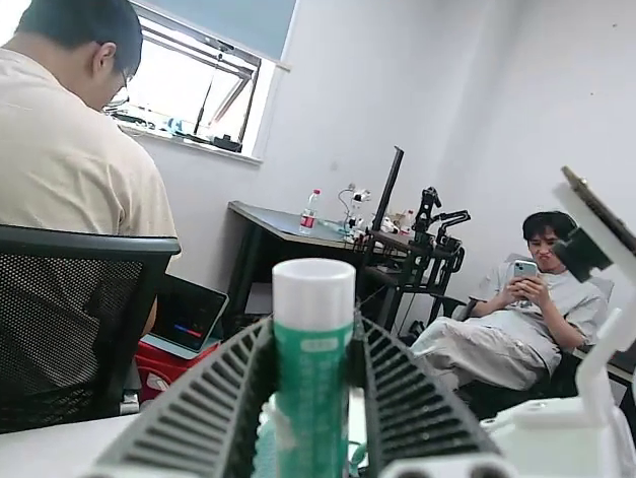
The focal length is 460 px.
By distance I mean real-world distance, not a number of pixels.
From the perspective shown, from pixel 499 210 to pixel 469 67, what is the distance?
1005 mm

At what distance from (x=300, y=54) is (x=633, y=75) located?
5.766 feet

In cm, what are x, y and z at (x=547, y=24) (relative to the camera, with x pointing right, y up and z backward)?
(137.7, 128.6, -276.2)

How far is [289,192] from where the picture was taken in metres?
2.756

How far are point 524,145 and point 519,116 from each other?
0.194 meters

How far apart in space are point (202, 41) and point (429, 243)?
1.540 meters

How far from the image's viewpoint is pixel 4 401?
57.2 centimetres

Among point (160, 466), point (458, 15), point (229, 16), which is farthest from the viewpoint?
point (458, 15)

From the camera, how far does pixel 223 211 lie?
8.546ft

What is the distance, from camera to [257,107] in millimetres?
2550

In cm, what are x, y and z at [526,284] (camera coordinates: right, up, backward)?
(84.9, -18.5, -187.0)

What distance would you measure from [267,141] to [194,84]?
48.3 centimetres

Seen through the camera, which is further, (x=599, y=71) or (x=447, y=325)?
(x=599, y=71)

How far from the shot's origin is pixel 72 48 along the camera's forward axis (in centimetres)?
72.1

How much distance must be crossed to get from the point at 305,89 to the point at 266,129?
0.328 meters

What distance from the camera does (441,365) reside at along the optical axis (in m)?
1.738

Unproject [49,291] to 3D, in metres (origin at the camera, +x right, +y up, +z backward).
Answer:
(-0.316, -0.062, -0.541)

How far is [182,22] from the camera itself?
2.206 meters

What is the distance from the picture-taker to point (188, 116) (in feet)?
7.962

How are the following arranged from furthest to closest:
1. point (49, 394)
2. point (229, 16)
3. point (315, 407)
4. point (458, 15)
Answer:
point (458, 15)
point (229, 16)
point (49, 394)
point (315, 407)

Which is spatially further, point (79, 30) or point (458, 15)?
point (458, 15)

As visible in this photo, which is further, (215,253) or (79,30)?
(215,253)

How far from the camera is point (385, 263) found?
2.419 meters
